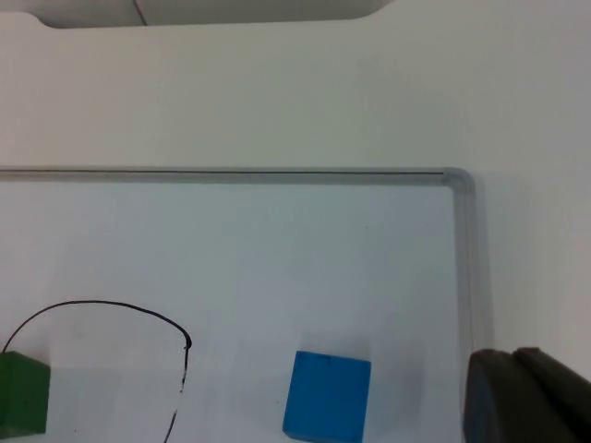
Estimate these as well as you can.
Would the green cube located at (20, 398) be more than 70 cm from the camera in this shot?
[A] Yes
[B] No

[B]

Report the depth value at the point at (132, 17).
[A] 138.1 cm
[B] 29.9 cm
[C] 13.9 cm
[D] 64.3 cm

[D]

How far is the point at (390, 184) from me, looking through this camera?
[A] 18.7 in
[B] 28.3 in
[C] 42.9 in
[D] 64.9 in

[A]

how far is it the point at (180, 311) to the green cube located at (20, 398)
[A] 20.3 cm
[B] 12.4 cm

[B]

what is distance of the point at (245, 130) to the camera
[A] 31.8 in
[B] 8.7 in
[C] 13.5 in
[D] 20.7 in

[D]

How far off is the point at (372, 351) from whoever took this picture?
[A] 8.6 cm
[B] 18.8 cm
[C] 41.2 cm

[C]

